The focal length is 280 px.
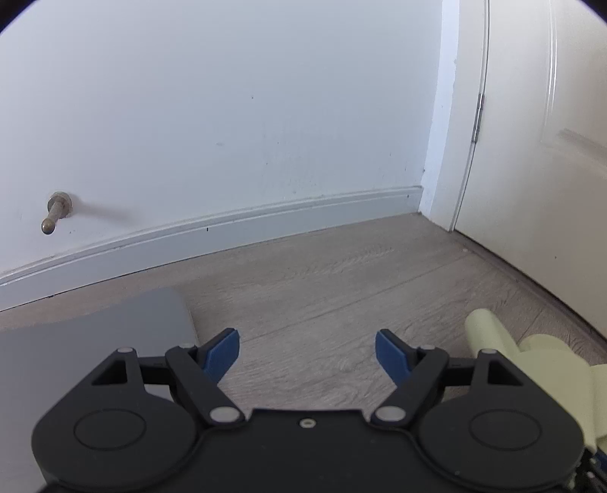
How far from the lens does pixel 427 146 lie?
0.58 meters

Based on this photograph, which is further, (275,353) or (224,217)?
(224,217)

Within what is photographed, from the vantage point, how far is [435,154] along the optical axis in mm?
572

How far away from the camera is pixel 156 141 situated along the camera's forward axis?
32.4 centimetres

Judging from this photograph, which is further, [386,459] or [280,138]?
[280,138]

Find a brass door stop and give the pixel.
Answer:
(57, 212)

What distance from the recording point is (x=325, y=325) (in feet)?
1.12

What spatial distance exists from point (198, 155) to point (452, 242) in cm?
51.4

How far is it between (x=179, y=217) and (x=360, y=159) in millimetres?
347

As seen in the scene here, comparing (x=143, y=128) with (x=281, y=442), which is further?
(x=143, y=128)

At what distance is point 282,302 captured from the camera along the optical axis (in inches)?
14.67

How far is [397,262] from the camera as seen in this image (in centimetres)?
47.1

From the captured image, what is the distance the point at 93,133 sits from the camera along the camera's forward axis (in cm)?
26.6

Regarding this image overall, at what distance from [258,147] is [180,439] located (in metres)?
0.42

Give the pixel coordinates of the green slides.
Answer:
[546, 360]

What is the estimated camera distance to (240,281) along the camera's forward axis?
0.40 metres

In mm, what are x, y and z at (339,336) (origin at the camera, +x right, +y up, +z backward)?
(35, -87, -329)

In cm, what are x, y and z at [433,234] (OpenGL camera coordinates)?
(27.0, 6.2, -57.3)

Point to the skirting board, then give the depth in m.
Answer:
[228, 231], 0.444 m

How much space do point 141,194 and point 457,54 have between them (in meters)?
0.67

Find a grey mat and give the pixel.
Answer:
[95,341]
